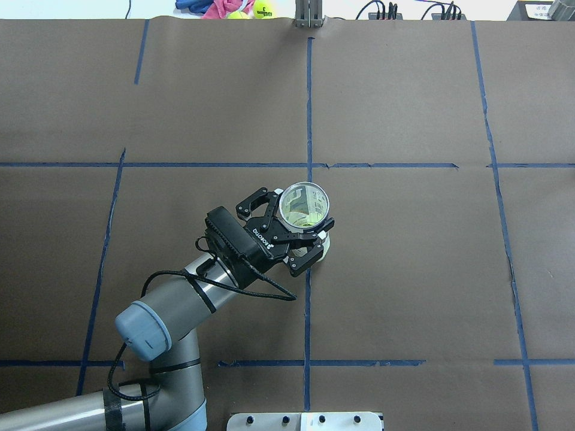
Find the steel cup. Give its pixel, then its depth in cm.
(560, 10), 107.9 cm
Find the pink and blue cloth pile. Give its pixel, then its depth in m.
(209, 9), 1.165 m
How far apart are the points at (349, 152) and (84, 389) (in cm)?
67.2
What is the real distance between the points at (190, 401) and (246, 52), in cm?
77.4
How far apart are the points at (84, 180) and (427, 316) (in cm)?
75.4
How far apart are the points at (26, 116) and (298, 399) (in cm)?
84.5
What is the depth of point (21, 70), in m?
0.977
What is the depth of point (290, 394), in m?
0.737
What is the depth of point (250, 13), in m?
1.154
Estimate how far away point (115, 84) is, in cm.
97.3
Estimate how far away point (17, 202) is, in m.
0.859
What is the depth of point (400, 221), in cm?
85.6
